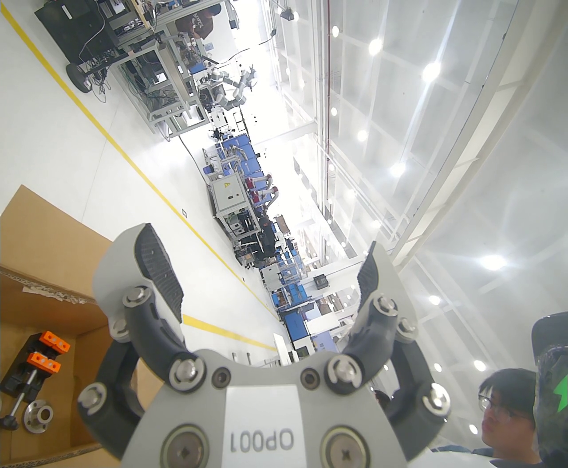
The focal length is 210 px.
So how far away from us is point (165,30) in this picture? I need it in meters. 2.725
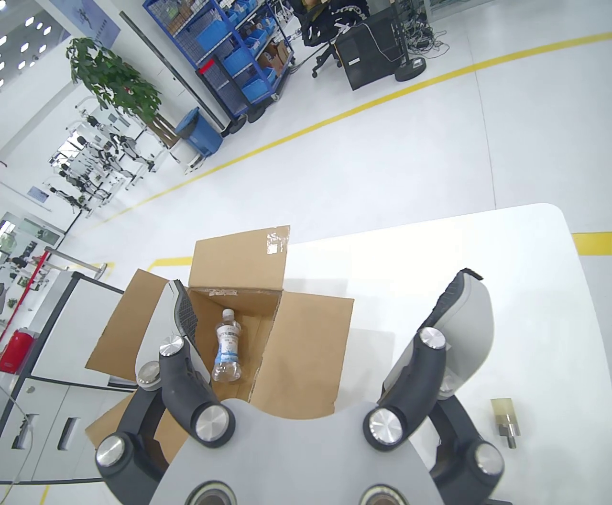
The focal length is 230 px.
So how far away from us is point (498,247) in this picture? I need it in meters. 0.387
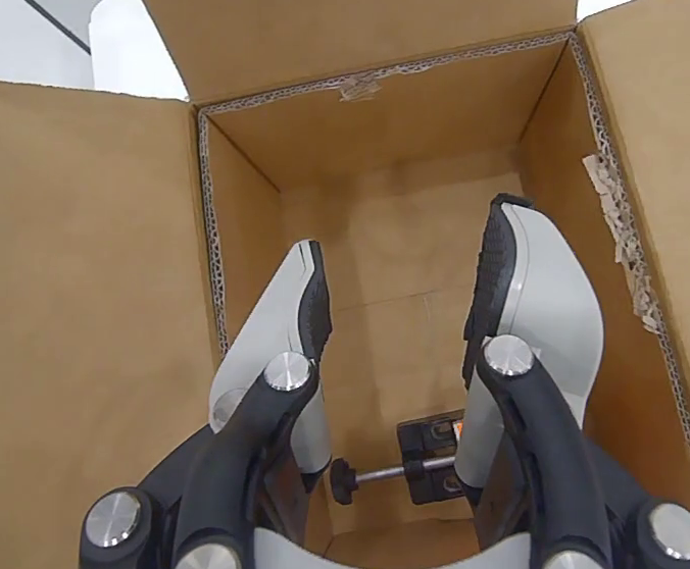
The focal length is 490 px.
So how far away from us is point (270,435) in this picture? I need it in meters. 0.079
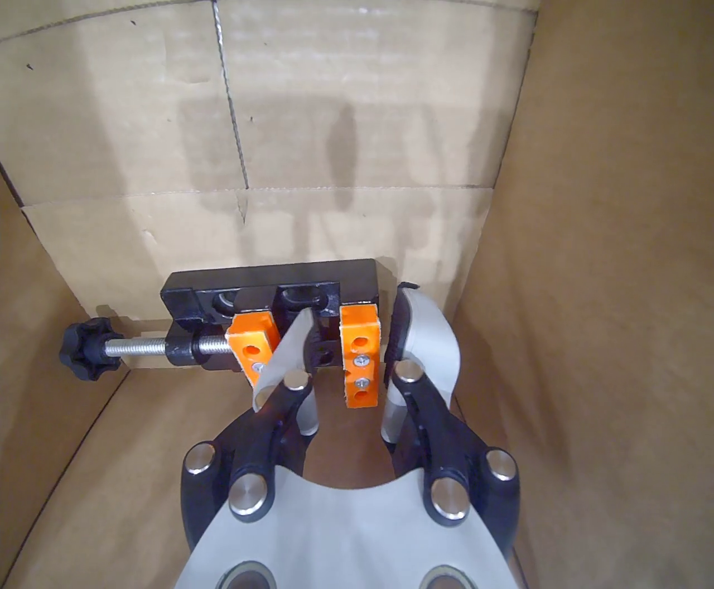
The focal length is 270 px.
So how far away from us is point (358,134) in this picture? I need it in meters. 0.105
